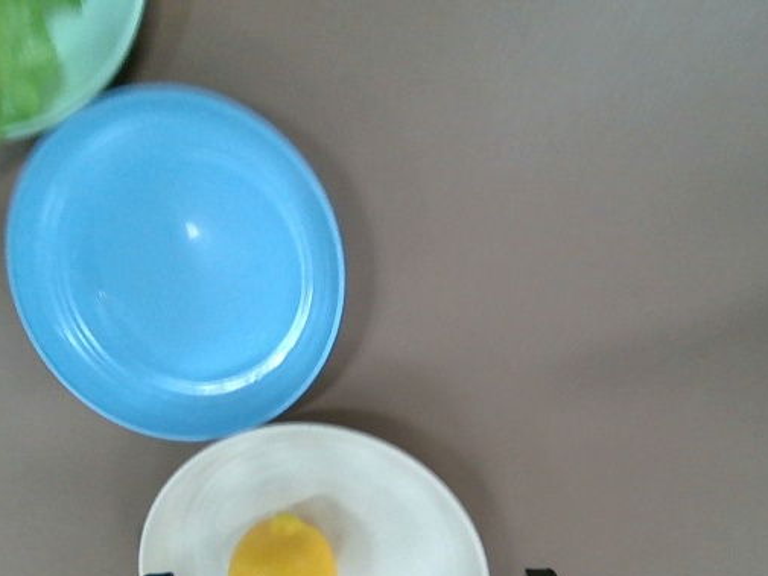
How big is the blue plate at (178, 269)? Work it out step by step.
Real size ≈ 19.4 cm
Opposite edges: (76, 113), (277, 414)
Size in the image = √((277 - 76)² + (414 - 113)²) = 362 px
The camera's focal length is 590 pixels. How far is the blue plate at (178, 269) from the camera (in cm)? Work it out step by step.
Distance = focal length · real size / size in the image = 590 · 19.4 / 362 = 31.6 cm
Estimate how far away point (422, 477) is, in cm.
34.1
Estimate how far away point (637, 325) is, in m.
0.335
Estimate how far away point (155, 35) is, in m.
0.323
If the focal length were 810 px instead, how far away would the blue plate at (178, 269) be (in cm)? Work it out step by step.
Distance = focal length · real size / size in the image = 810 · 19.4 / 362 = 43.4 cm
